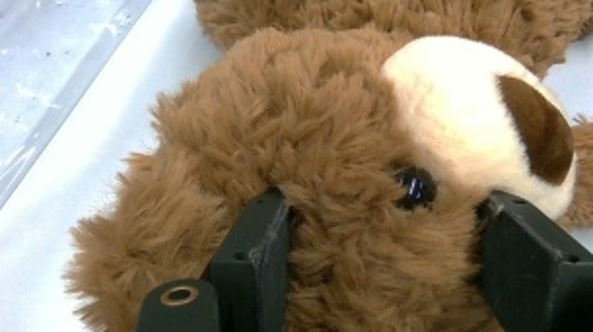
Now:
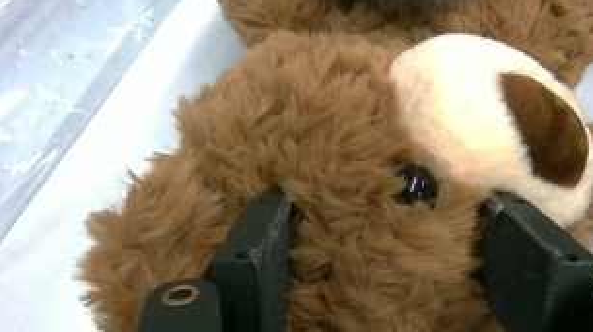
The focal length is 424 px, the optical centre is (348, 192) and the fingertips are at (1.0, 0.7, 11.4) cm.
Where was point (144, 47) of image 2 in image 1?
[120, 43]
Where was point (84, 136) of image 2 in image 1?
[62, 133]
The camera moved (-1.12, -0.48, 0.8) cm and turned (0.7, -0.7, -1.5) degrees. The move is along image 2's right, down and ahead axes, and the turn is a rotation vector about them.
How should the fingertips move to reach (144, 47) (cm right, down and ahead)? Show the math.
Match in image 1: (120, 43)
Lens distortion: small
Corrected for the turn = (120, 43) rotated by (-0.7, 0.7, 1.5) degrees = (131, 44)
Shift in x = 131 - 144 = -13 px
Pixels from centre = 131 - 348 = -217 px
Depth = (focal length * move right - pixels from centre * move ahead) / shift = (424 * (-1.12) - (-217) * 0.8) / (-13) = (-474.88 - (-173.6)) / (-13) = -301.28 / (-13) = 23.2 cm
Right of the camera = (x - centre x) * depth / focal length = (144 - 348) * 23.2 / 424 = -11.2 cm
Down from the camera = (y - centre y) * depth / focal length = (47 - 192) * 23.2 / 424 = -7.9 cm
Offset = (right, down, depth) - fingertips = (-11.2, -7.9, 23.2) - (1.0, 0.7, 11.4) = (-12.2, -8.6, 11.8) cm
Would closing now pinch that exact spot? no
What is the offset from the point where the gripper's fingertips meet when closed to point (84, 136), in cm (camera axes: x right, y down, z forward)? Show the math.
Match in image 1: (62, 133)
Lens distortion: small, but the parallax is too slight for a reliable depth
Depth by eye ≈ 20.9 cm
Right of the camera = (x - centre x) * depth / focal length = (84 - 348) * 20.9 / 424 = -13.0 cm
Down from the camera = (y - centre y) * depth / focal length = (136 - 192) * 20.9 / 424 = -2.8 cm
Offset = (right, down, depth) - fingertips = (-13.0, -2.8, 20.9) - (1.0, 0.7, 11.4) = (-14.0, -3.5, 9.5) cm
Would closing now pinch that exact spot? no
